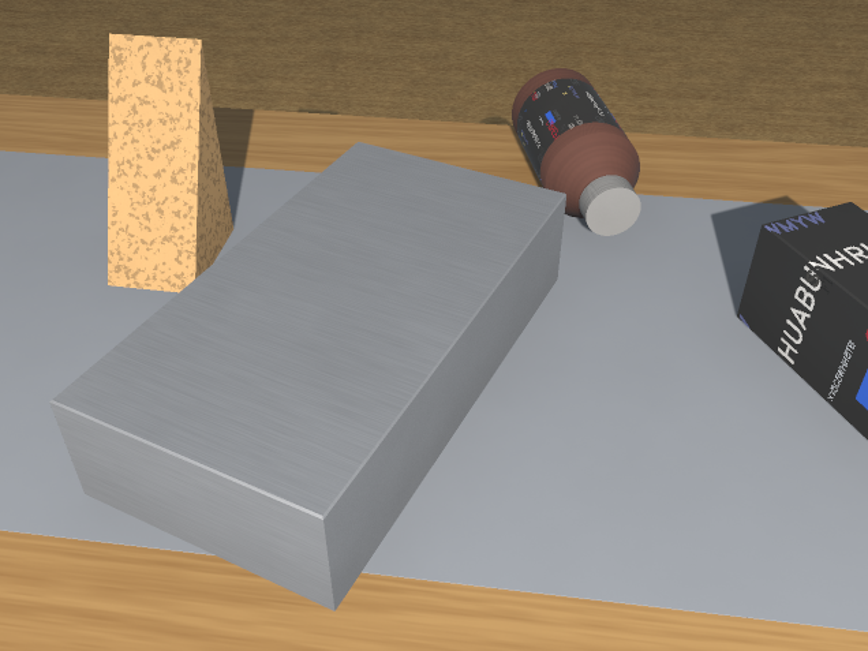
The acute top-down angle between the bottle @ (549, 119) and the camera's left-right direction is 81 degrees.
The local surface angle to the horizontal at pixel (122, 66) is 61 degrees.
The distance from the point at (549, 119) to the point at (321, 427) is 27.0 centimetres.
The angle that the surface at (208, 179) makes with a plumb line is 0 degrees.
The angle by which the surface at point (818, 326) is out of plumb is 0 degrees.
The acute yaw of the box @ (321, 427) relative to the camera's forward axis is 27 degrees.
